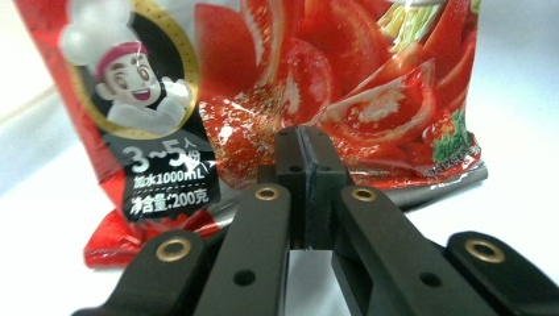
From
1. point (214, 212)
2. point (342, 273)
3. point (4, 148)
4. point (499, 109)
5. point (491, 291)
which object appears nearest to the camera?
point (491, 291)

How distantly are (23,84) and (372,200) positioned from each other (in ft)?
0.514

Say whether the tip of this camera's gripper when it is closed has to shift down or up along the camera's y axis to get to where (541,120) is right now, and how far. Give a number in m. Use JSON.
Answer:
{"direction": "up", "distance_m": 0.021}

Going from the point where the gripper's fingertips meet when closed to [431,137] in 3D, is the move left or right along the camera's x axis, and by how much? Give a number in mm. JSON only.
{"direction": "right", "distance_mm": 54}

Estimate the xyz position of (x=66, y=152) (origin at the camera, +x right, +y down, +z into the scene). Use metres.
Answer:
(-0.093, -0.003, 0.124)

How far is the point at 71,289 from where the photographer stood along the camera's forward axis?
0.097m

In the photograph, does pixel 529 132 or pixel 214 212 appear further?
pixel 529 132

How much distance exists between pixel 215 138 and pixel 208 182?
0.016 metres

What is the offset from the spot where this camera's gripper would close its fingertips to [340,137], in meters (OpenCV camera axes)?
(0.017, -0.011, 0.012)

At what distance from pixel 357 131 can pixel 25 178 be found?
5.51 inches

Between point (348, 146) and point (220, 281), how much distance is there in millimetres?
86

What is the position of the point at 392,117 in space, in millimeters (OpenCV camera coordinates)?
(47, -17, 119)

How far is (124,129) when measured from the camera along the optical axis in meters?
0.095

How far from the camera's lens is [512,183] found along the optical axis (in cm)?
12.6

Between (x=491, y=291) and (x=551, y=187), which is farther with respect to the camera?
(x=551, y=187)

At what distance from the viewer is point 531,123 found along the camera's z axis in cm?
14.5

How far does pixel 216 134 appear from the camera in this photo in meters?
0.104

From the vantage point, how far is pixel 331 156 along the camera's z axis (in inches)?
3.64

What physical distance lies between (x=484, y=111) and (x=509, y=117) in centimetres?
1.2

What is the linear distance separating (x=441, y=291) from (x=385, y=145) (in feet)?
0.266

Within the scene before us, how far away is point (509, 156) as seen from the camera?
13.3 centimetres

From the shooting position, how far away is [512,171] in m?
0.129

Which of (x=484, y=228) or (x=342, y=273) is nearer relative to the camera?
(x=342, y=273)

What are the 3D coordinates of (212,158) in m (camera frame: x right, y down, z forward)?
(-0.024, 0.000, 0.102)

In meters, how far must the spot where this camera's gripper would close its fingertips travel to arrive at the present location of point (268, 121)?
0.022

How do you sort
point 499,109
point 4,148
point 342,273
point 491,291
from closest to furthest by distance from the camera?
point 491,291
point 342,273
point 4,148
point 499,109

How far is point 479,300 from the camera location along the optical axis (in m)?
0.046
